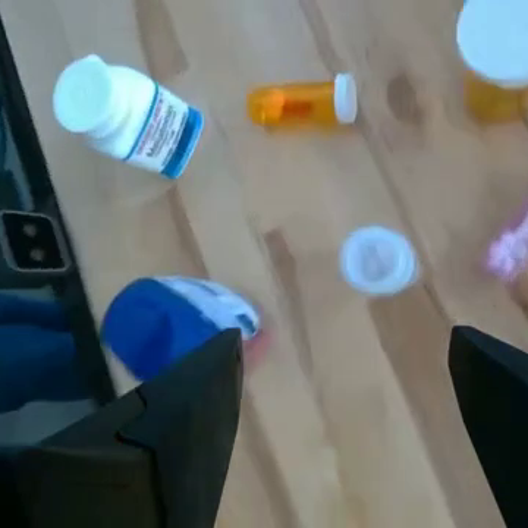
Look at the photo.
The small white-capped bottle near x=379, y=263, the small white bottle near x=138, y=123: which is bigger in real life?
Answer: The small white bottle
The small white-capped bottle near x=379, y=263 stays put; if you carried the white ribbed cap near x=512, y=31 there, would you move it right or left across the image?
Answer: Left
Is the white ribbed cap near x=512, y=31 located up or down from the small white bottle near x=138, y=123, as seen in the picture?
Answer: Up
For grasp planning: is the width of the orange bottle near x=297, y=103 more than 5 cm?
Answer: No
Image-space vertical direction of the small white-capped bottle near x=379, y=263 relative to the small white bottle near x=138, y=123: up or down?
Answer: Down
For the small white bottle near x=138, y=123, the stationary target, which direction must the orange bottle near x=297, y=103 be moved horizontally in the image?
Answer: Left
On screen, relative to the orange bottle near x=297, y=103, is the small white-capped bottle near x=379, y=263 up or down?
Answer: Down
